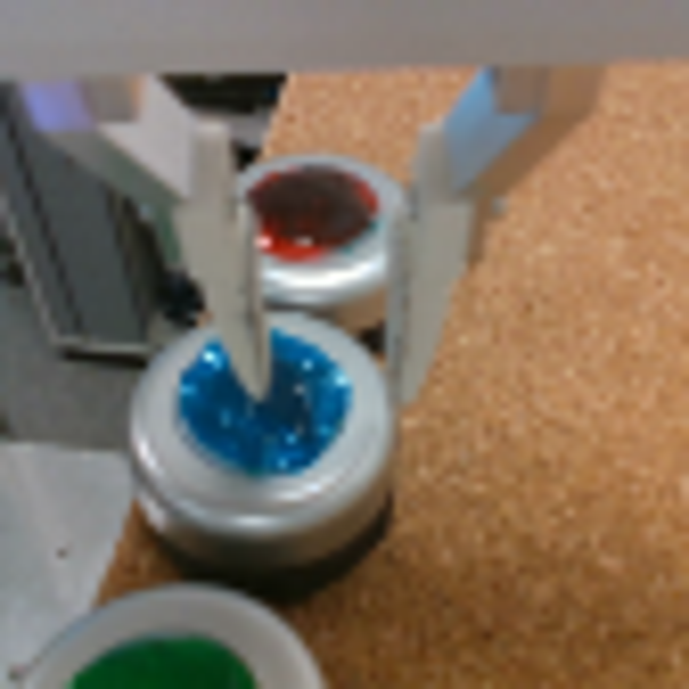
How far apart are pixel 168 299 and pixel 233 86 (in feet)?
1.81

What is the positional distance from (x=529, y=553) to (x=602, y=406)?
0.191ft

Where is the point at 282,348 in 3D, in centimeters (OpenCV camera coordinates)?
(-1.8, 0.1, 21.8)

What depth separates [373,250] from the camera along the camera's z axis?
252 millimetres

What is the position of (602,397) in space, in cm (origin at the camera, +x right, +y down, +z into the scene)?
(7.7, 1.6, 26.6)

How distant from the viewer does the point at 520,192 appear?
33.3 cm

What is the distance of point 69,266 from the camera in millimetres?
1777

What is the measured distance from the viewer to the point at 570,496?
0.24 metres

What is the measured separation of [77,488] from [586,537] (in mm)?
612

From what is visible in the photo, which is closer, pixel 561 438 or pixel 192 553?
pixel 192 553

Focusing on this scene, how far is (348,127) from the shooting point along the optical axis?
0.36 m

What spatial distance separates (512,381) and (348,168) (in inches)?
3.38

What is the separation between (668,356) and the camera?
0.28 m

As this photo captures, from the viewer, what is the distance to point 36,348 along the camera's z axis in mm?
2032

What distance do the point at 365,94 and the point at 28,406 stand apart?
1.72 metres

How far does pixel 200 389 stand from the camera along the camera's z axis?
209mm

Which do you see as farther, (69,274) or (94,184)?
(69,274)

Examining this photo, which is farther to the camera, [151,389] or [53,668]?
[151,389]

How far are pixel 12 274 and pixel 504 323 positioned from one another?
2.09m

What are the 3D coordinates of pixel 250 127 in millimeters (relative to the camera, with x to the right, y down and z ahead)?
(-206, -438, 1729)

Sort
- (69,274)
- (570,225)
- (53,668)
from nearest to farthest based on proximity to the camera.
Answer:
1. (53,668)
2. (570,225)
3. (69,274)

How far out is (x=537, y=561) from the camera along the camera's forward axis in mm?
228

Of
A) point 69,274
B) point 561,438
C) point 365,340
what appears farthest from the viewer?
point 69,274
